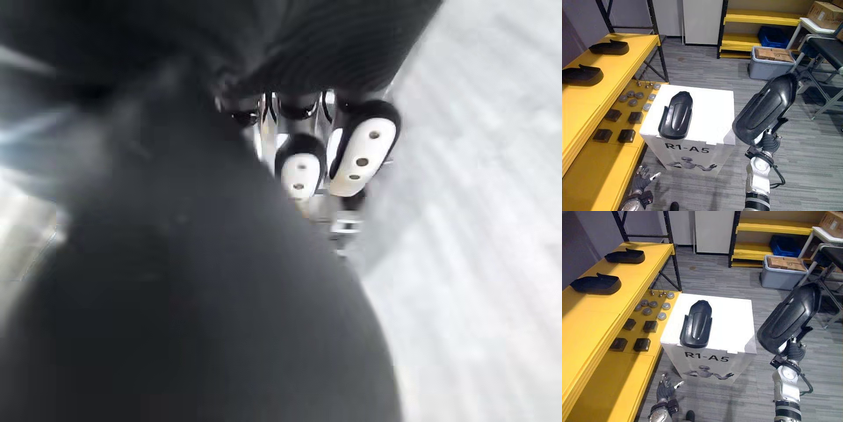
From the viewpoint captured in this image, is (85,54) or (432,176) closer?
(85,54)

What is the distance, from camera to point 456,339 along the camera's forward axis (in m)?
0.914

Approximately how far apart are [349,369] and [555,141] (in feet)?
2.847

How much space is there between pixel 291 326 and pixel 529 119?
3.042 ft

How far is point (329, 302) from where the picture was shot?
5.4 cm

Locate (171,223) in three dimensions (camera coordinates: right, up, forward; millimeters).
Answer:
(-18, 0, 47)

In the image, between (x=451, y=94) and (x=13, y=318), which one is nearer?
(x=13, y=318)

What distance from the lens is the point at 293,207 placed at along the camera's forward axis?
0.064 metres

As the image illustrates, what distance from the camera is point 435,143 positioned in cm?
99.5

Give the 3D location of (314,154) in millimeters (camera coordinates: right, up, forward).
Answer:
(15, 24, 96)

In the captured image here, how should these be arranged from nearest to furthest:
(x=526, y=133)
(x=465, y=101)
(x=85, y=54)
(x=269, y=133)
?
(x=85, y=54)
(x=269, y=133)
(x=526, y=133)
(x=465, y=101)

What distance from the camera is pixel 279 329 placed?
1.81 inches

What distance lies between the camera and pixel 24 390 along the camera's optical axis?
3.1cm

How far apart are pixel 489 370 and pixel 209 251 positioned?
1.093 m

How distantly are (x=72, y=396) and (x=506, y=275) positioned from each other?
0.983 meters

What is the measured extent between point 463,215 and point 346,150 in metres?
0.986

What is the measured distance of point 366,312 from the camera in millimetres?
65

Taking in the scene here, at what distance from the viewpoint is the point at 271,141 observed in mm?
112

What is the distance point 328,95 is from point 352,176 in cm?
3.3

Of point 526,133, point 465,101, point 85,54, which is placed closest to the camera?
point 85,54

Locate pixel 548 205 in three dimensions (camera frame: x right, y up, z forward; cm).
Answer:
(65.9, 3.7, 61.9)

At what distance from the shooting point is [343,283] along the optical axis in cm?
6.1

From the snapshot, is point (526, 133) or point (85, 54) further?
point (526, 133)
